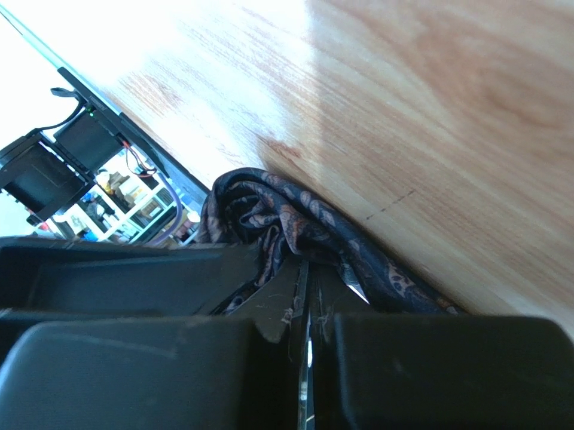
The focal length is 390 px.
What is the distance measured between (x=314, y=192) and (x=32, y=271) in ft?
0.32

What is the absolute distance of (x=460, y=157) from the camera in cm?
5.4

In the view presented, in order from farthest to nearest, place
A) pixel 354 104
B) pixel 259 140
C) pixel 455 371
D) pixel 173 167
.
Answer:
1. pixel 173 167
2. pixel 259 140
3. pixel 354 104
4. pixel 455 371

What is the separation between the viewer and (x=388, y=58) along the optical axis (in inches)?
1.98

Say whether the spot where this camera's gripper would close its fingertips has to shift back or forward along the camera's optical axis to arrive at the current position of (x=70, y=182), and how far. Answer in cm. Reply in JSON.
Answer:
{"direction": "forward", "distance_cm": 31.0}

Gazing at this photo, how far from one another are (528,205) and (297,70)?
0.04 metres

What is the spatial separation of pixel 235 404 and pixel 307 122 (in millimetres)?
64

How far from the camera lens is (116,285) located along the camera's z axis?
0.428 feet

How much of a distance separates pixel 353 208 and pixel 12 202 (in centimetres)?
45.6

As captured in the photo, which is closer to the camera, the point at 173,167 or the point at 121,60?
the point at 121,60

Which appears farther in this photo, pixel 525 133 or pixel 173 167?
pixel 173 167

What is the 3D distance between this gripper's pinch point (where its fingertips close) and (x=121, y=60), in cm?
13.9

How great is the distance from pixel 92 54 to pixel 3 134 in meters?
0.53

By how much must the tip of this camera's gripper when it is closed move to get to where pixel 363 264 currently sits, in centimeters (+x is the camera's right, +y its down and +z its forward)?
(1.3, -0.2, -3.8)

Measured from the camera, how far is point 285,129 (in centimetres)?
9.8

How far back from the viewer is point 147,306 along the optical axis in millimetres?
126

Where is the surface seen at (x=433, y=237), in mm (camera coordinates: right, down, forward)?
(32, 5, 81)

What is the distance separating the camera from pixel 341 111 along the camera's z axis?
0.231ft

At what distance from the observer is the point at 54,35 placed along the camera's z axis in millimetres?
344

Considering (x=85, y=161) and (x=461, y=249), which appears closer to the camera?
(x=461, y=249)

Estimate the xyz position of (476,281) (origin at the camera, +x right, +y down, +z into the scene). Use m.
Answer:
(0.041, 0.014, 0.081)

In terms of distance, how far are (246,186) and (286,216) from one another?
28 mm

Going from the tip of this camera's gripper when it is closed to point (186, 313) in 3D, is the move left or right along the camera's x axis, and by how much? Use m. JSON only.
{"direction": "left", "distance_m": 0.040}

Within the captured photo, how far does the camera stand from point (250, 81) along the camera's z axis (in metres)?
0.09

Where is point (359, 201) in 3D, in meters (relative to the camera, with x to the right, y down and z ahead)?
(0.019, -0.003, 0.098)

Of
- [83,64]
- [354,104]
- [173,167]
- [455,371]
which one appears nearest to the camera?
[455,371]

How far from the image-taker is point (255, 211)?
0.472 ft
